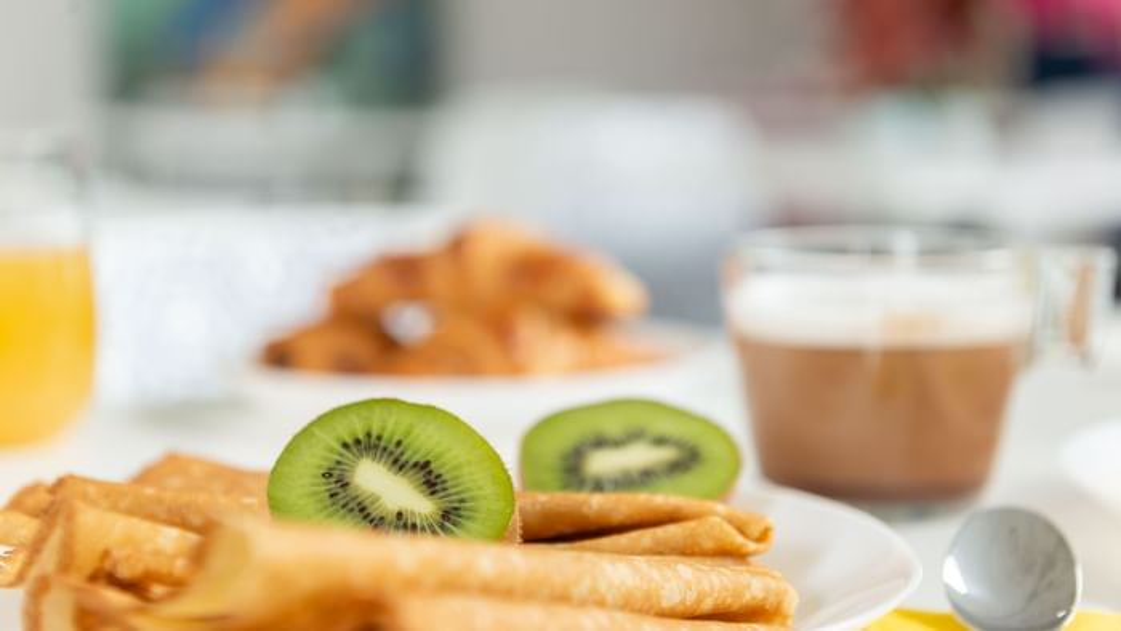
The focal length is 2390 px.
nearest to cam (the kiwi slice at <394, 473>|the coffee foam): The kiwi slice.
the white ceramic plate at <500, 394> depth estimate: 79.9 centimeters.
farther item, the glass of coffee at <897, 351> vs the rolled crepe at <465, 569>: The glass of coffee.
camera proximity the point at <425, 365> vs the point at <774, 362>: The point at <774, 362>.
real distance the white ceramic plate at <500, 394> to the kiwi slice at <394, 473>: 27.7 centimeters.
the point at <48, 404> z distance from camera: 78.7 centimeters.
